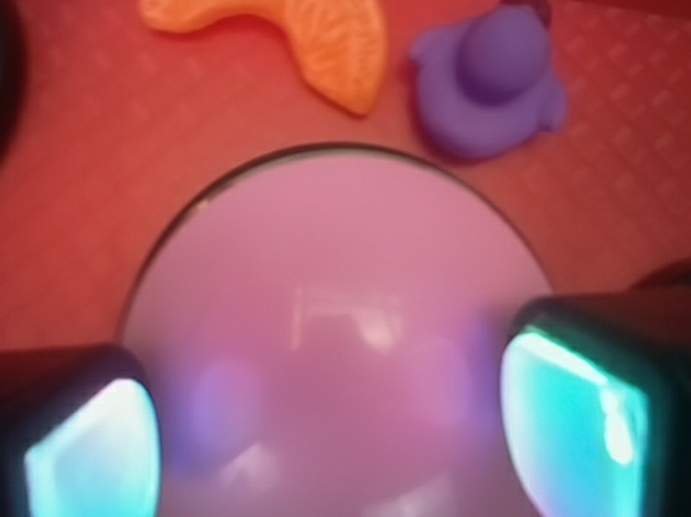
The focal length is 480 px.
Operator: Imagine arms parked at each side of the frame. Which arm, left or right, would need to stretch less to reach the purple duck?
1: right
2: left
Robot: 1
Operator: If a cloth is pulled across the picture starting from the left edge, which gets covered first: the pink dome or the purple duck?
1: the pink dome
2: the purple duck
Robot: 1
